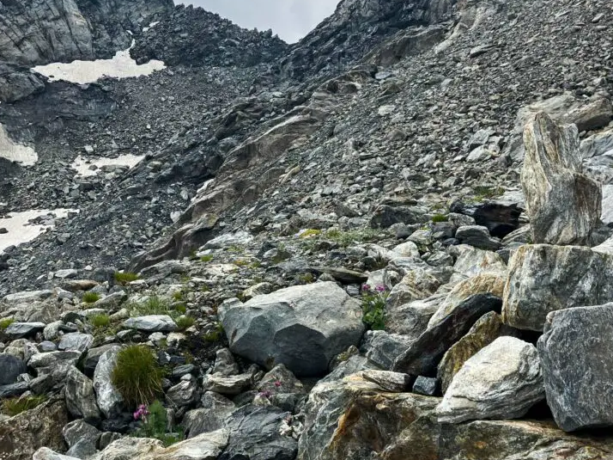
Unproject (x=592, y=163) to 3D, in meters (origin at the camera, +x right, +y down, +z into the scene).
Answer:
(8.12, -1.89, 14.18)

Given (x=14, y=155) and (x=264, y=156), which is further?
(x=14, y=155)

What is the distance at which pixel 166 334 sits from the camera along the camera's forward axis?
29.3 ft

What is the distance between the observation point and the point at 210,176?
43.8m

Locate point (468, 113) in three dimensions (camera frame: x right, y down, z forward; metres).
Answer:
(8.03, -5.81, 24.49)

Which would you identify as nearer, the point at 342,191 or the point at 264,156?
the point at 342,191

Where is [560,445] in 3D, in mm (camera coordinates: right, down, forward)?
(1569, 1336, 3113)

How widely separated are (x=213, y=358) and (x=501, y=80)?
23.9 meters

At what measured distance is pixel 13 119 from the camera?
6993 centimetres

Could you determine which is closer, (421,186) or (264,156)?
(421,186)

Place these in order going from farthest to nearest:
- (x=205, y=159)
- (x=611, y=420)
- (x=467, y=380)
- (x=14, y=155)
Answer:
(x=14, y=155)
(x=205, y=159)
(x=467, y=380)
(x=611, y=420)

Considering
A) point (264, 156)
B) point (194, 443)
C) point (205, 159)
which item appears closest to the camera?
point (194, 443)

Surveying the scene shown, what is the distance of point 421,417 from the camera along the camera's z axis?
3.75 m

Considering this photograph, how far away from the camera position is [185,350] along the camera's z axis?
8.44 meters

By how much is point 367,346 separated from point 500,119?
1850 cm

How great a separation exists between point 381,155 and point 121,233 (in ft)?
75.5

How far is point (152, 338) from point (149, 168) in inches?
1635

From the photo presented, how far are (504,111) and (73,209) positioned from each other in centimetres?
4651

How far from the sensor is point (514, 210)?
1246 cm

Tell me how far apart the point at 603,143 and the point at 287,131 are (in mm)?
25583

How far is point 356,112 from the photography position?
35.2 meters

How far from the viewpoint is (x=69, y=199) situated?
55.4 meters

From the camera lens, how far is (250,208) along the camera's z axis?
27909 mm
